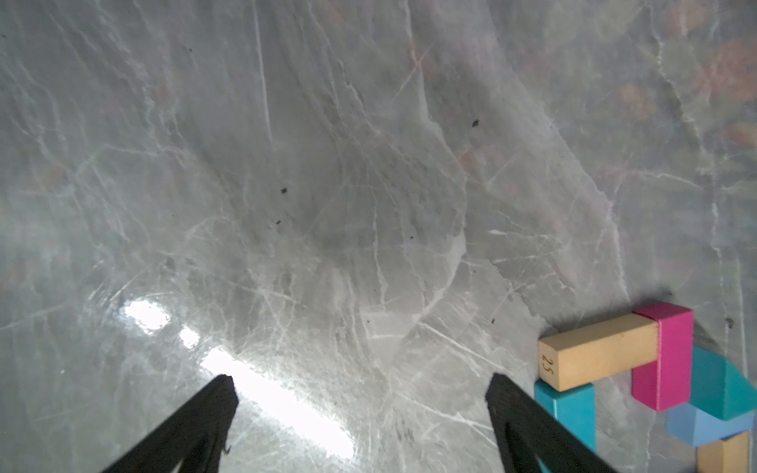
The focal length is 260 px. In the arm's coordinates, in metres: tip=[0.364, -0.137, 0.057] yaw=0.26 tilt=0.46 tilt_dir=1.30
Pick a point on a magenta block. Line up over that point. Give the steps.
Magenta block: pixel (660, 380)
Going straight down, the gripper lands at: (348, 333)
Error right in the picture ≈ 0.200 m
Error up in the picture ≈ -0.042 m
Picture right, in the arm's axes = (cos(yaw), sin(yaw)) = (cos(0.26), sin(0.26)) = (0.966, 0.257)
Picture up, in the arm's axes = (-sin(yaw), cos(yaw)) = (-0.257, 0.966)
Move = error right · picture right + error up · picture up = 0.200 · (0.966, 0.257) + (-0.042) · (-0.257, 0.966) = (0.204, 0.011) m
Target = tip + move = (0.364, -0.137) + (0.204, 0.011) = (0.568, -0.126) m
Length of the move = √(0.204² + 0.011²) = 0.204 m
Lined up already (within 0.02 m)? 0.204 ≥ 0.02, so no
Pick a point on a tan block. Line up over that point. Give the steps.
Tan block: pixel (587, 353)
Going straight down, the gripper lands at: (348, 333)
Error right in the picture ≈ 0.140 m
Error up in the picture ≈ -0.020 m
Picture right, in the arm's axes = (cos(yaw), sin(yaw)) = (cos(0.26), sin(0.26)) = (0.966, 0.257)
Picture up, in the arm's axes = (-sin(yaw), cos(yaw)) = (-0.257, 0.966)
Move = error right · picture right + error up · picture up = 0.140 · (0.966, 0.257) + (-0.020) · (-0.257, 0.966) = (0.140, 0.017) m
Target = tip + move = (0.364, -0.137) + (0.140, 0.017) = (0.504, -0.120) m
Length of the move = √(0.140² + 0.017²) = 0.141 m
Lined up already (within 0.02 m)? 0.141 ≥ 0.02, so no
